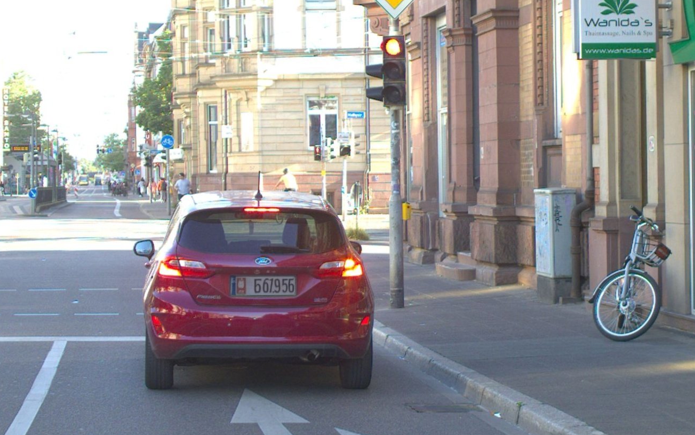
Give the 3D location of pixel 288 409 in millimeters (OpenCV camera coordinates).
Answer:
(-404, 1302, 12509)

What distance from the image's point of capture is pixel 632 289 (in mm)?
16766

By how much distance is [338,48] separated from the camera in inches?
2818

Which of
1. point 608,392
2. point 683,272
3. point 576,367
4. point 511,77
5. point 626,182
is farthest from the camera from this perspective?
point 511,77

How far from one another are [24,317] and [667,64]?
756 centimetres

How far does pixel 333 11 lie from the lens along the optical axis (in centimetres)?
7198

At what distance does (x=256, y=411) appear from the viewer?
1234 centimetres

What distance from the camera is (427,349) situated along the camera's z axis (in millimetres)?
15920

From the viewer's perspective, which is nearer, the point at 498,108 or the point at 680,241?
the point at 680,241

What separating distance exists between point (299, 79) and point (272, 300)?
58.9 meters

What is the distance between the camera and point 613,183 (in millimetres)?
19904

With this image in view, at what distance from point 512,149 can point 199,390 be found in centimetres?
1091

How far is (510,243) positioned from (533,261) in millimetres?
367

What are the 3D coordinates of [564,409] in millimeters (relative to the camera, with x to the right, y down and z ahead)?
(1373, 1207, 11563)

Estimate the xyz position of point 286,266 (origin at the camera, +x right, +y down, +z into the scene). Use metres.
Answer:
(-0.44, 0.35, 13.01)

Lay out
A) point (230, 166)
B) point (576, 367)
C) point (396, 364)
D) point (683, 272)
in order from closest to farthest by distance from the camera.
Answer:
point (576, 367), point (396, 364), point (683, 272), point (230, 166)

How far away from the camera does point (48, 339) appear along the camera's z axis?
17.4 meters

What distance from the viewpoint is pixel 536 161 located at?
23.6 meters

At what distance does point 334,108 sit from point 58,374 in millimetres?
57723

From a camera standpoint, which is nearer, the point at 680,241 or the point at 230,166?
the point at 680,241

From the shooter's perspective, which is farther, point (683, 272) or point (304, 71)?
point (304, 71)

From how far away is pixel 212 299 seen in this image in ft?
42.8

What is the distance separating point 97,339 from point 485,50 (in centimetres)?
1043
